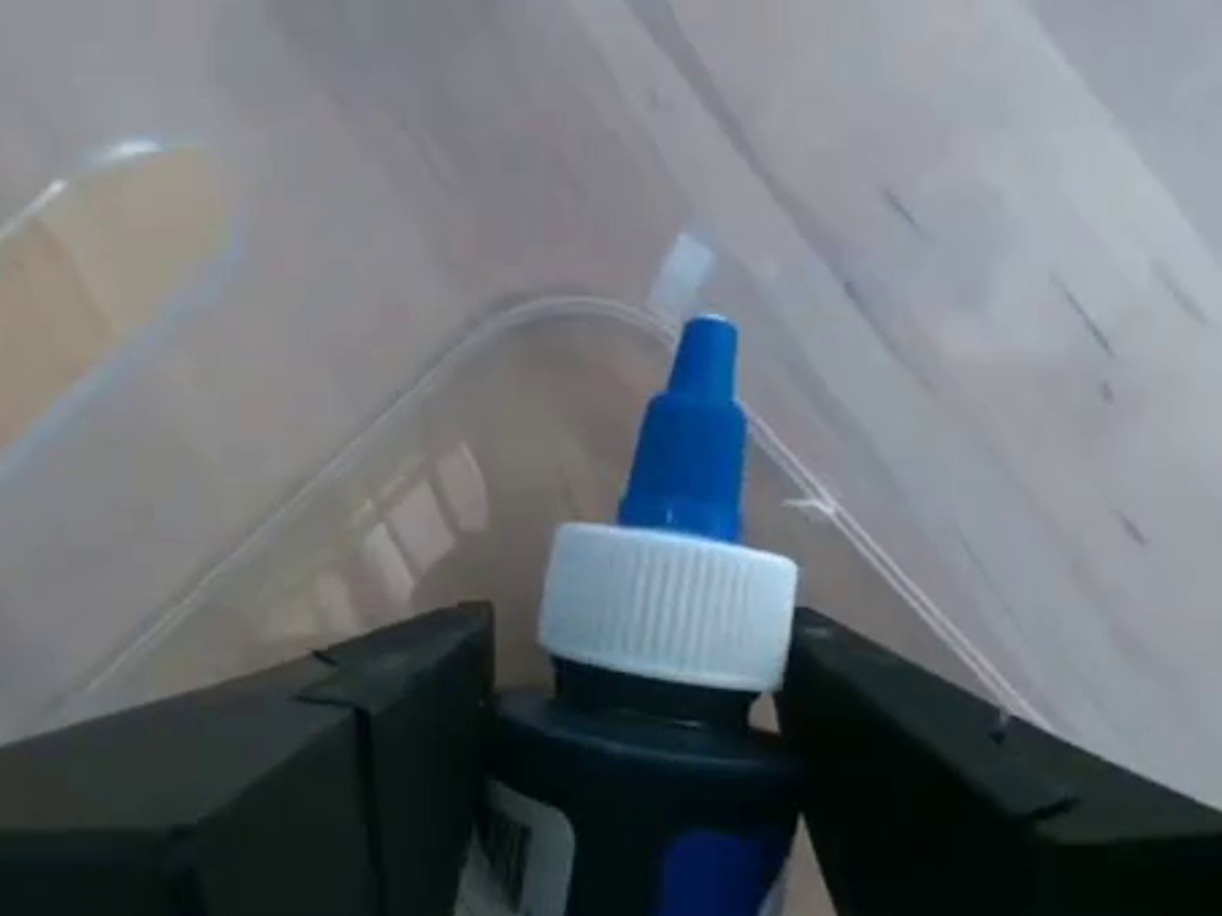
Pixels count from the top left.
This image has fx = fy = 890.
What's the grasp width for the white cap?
0.6 inches
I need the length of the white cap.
1.0 inches
